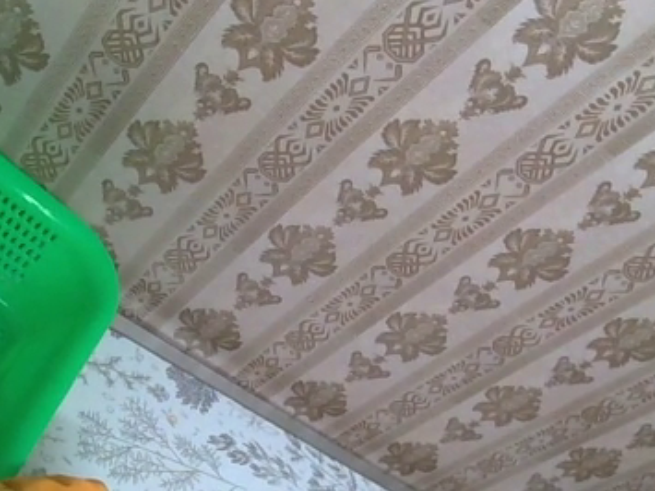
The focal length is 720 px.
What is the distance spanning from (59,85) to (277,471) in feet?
1.295

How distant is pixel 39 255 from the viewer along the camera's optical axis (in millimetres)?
544

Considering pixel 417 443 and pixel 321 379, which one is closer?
pixel 321 379

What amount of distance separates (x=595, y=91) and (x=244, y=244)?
0.965ft

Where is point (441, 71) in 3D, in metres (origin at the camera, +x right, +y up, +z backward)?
(0.078, 0.118, -0.514)

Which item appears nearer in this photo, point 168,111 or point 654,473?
point 168,111

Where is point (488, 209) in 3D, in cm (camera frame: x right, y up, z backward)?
(12.6, 2.7, -58.4)

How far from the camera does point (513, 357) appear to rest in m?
0.686

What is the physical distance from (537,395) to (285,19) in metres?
0.443

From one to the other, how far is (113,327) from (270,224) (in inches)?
7.22

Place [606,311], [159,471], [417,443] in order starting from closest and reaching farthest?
[159,471]
[606,311]
[417,443]

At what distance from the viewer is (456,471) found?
31.90 inches

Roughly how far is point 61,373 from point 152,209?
0.186 metres

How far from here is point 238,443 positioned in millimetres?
661

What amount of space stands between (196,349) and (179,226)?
0.502ft

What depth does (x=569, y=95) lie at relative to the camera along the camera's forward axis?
52.0cm

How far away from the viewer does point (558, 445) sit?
0.769m

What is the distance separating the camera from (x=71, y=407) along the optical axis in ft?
1.831

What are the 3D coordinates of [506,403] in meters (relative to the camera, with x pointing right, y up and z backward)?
(0.181, -0.161, -0.730)

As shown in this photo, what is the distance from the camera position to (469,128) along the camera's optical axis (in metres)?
0.540

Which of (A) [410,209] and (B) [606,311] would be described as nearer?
(A) [410,209]

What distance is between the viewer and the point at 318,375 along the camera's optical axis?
0.720m

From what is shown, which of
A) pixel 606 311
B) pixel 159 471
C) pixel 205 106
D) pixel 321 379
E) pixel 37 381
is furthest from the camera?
pixel 321 379
